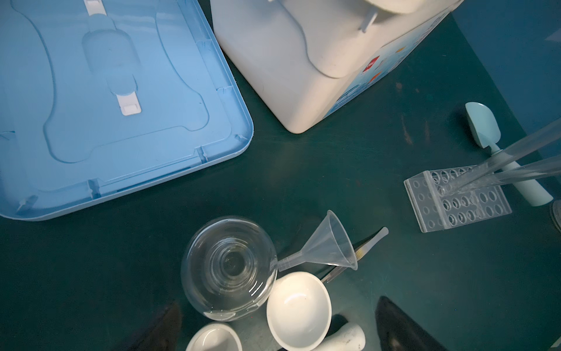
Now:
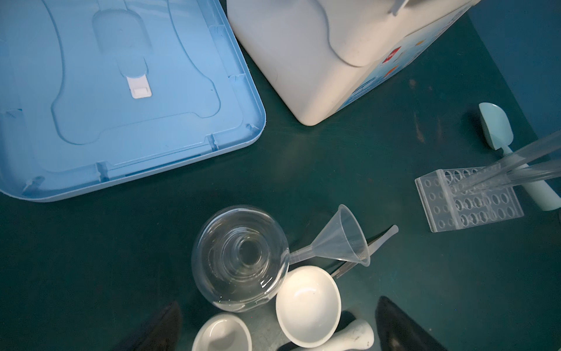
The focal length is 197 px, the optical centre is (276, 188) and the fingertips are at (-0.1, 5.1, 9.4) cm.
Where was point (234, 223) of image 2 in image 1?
[221, 234]
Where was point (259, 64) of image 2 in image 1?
[245, 75]
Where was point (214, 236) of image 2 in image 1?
[202, 247]
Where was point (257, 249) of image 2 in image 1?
[243, 259]
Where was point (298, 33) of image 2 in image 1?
[279, 47]
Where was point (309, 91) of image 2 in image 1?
[294, 101]
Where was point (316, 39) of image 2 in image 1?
[296, 53]
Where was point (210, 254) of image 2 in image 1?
[199, 265]
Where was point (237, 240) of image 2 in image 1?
[225, 251]
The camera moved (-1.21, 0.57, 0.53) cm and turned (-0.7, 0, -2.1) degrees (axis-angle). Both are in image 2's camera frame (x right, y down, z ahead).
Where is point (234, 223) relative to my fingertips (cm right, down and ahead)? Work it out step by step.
In image 1: (221, 234)
Lens distortion: small
Without the rotation = (221, 234) rotated by (0.7, 0, 2.1) degrees = (220, 229)
Disparity in x = 220 - 234 = -14 px
Pixels from centre = 220 - 276 = -56 px
Depth = (focal length × move right - pixels from centre × move ahead) / disparity = (197 × (-1.21) - (-56) × 0.53) / (-14) = (-238.37 - (-29.68)) / (-14) = -208.69 / (-14) = 14.9 cm
Right of the camera ≈ -3.2 cm
Down from the camera ≈ 2.4 cm
From the fingertips = (right, down, depth) - fingertips = (-3.2, 2.4, 14.9) - (-0.1, 5.1, 9.4) = (-3.1, -2.7, 5.5) cm
Would closing now pinch that exact spot? no
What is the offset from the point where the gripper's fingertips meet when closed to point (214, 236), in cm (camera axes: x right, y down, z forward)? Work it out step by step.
In image 1: (202, 247)
Lens distortion: small
Without the rotation = (202, 247) rotated by (0.7, 0, 2.1) degrees = (200, 242)
Disparity in x = 200 - 214 = -14 px
Pixels from centre = 200 - 276 = -76 px
Depth = (focal length × move right - pixels from centre × move ahead) / disparity = (197 × (-1.21) - (-76) × 0.53) / (-14) = (-238.37 - (-40.28)) / (-14) = -198.09 / (-14) = 14.1 cm
Right of the camera ≈ -4.5 cm
Down from the camera ≈ 3.2 cm
From the fingertips = (right, down, depth) - fingertips = (-4.5, 3.2, 14.1) - (-0.1, 5.1, 9.4) = (-4.4, -1.9, 4.7) cm
Would closing now pinch that exact spot? no
